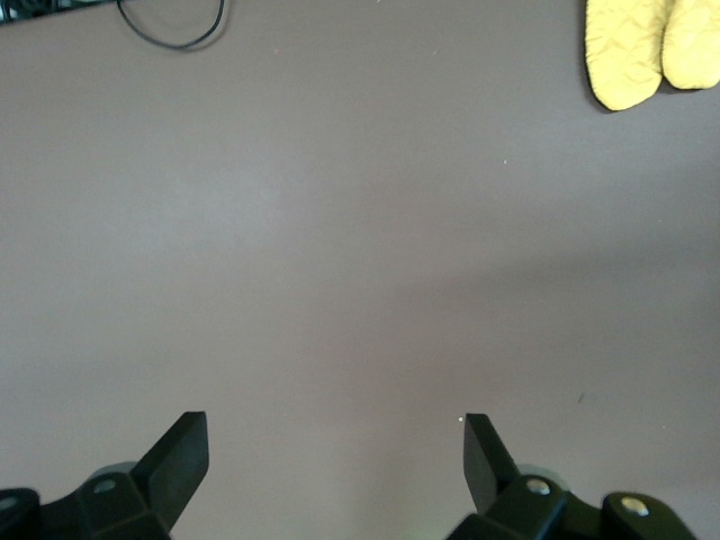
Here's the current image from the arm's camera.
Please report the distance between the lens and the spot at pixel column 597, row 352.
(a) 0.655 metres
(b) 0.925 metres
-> (a)
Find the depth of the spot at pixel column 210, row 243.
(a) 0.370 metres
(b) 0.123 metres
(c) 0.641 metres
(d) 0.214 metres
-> (c)
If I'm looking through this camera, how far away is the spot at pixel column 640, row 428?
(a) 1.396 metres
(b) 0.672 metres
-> (b)
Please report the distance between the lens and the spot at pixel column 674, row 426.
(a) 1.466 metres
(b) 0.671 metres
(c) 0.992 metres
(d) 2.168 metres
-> (b)
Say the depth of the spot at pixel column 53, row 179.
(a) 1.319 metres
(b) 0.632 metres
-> (b)
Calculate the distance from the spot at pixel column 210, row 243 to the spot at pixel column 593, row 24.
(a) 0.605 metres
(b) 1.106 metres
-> (a)
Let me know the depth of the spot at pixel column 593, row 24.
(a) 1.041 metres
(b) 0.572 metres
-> (b)
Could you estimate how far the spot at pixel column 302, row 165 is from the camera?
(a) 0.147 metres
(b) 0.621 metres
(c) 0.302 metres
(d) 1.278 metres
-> (b)
